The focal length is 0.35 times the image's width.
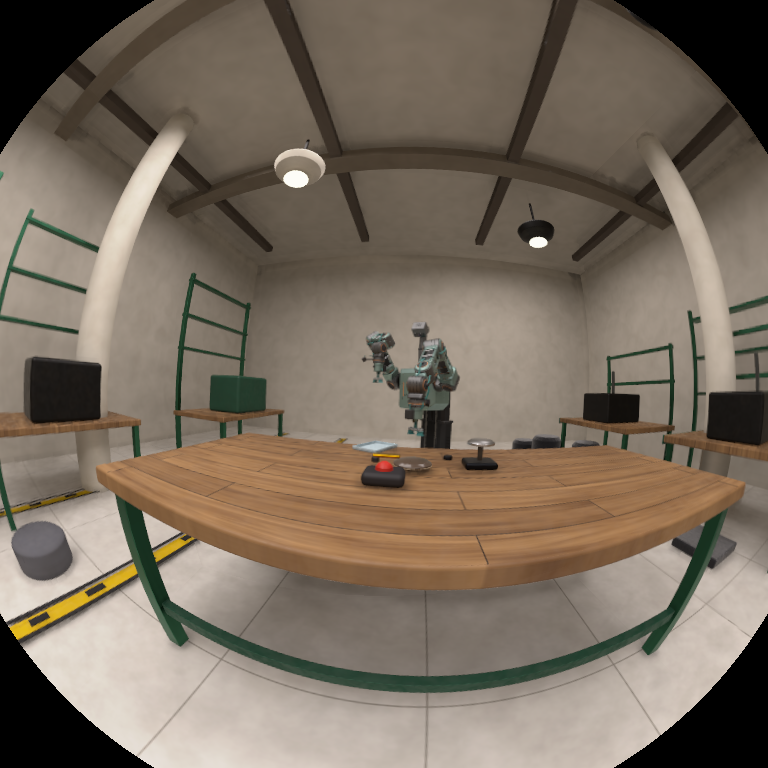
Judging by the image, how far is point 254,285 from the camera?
6675mm

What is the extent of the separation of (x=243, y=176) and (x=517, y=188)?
173.52 inches

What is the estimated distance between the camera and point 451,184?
352.4 cm

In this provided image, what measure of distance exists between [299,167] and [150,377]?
4110mm

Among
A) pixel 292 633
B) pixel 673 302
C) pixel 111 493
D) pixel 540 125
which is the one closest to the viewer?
pixel 292 633

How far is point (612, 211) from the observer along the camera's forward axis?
2.960 metres

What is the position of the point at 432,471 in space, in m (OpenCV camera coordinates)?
(0.175, 0.316, 0.928)

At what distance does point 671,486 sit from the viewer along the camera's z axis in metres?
0.468

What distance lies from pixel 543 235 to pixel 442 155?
1912 mm

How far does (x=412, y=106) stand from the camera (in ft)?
6.633

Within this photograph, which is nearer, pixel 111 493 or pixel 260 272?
pixel 111 493

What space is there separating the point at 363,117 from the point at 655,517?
14.008ft

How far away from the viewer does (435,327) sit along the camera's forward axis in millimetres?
6179

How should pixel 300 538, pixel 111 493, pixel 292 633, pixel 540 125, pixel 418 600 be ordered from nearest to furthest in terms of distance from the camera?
pixel 300 538 → pixel 292 633 → pixel 418 600 → pixel 111 493 → pixel 540 125

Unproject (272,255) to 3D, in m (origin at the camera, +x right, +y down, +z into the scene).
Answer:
(-2.955, -3.405, 6.173)

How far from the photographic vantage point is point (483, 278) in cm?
608.6

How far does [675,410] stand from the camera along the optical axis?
8.771 ft

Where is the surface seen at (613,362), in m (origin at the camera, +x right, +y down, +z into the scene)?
(5.291, -0.496, 4.625)

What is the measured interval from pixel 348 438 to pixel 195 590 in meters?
5.129

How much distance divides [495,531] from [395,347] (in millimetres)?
5911

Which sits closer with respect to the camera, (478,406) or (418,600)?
(418,600)

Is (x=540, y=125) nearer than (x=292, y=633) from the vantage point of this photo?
No

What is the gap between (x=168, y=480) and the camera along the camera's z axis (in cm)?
55.7
